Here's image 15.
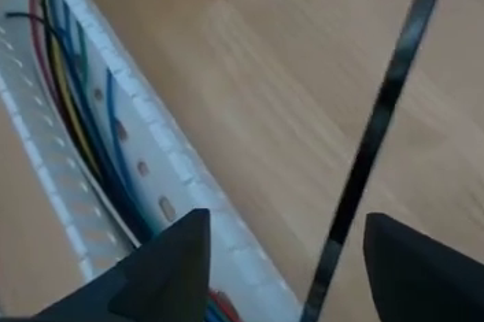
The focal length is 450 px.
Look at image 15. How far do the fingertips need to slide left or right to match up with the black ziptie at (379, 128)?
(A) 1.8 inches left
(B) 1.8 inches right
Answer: B
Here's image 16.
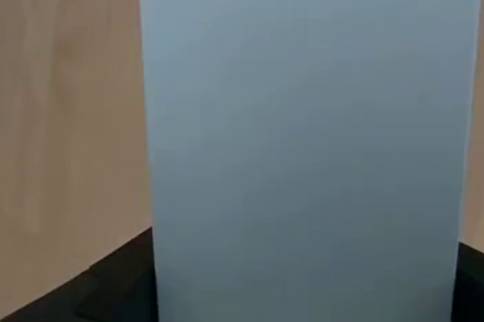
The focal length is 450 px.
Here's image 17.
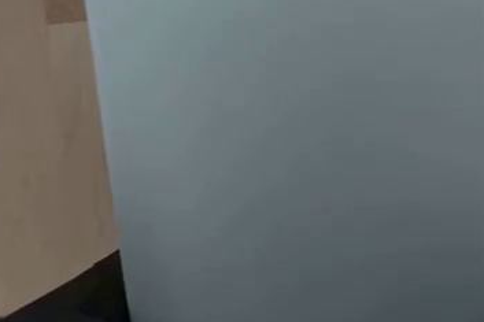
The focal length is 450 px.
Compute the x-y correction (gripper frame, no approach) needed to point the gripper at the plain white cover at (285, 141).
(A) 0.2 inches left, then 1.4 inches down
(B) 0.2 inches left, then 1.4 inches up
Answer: B
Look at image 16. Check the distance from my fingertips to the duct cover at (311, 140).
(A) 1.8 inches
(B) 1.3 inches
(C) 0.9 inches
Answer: A
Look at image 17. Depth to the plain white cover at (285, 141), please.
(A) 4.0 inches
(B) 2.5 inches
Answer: B
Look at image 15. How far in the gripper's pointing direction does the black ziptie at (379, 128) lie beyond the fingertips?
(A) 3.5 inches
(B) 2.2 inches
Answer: A
